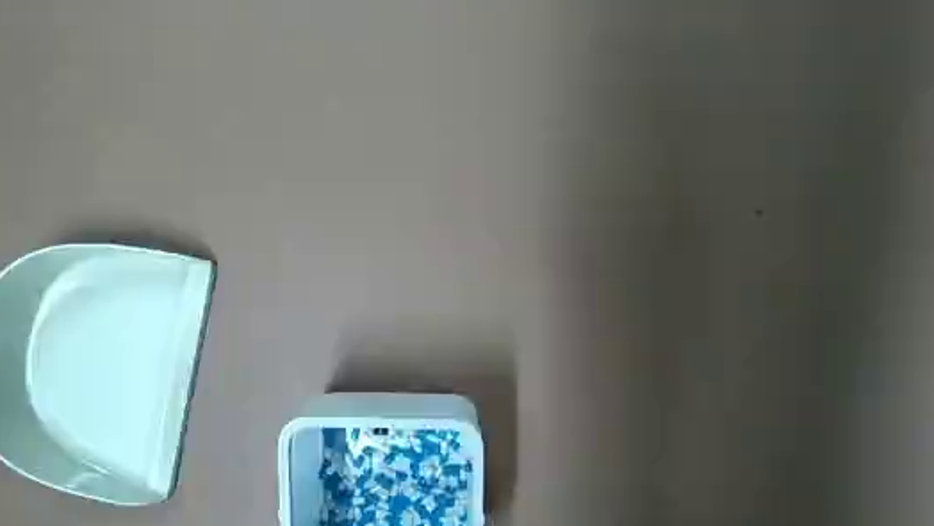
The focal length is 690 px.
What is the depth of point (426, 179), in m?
0.591
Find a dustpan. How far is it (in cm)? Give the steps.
Location: (73, 355)
Edge pixels: (3, 461), (42, 250)
Span in pixels = √((42 − 3)² + (461 − 250)²) = 215 px
True span ≈ 19.3 cm
Distance = focal length × true span / span in pixels = 690 × 19.3 / 215 = 61.9 cm
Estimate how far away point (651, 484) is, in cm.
61.8
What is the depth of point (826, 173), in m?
0.575
